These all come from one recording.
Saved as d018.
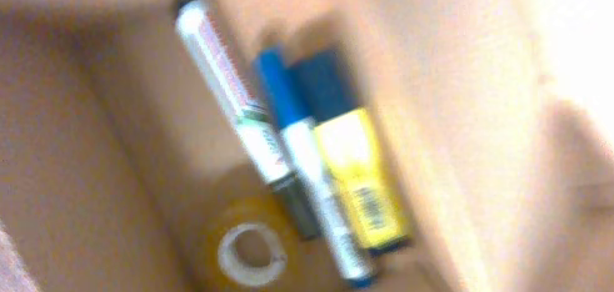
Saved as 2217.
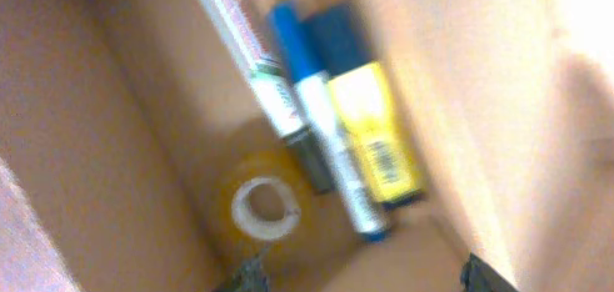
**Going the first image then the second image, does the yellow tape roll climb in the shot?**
yes

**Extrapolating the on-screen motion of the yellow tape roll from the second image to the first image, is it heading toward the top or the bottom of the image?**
the bottom

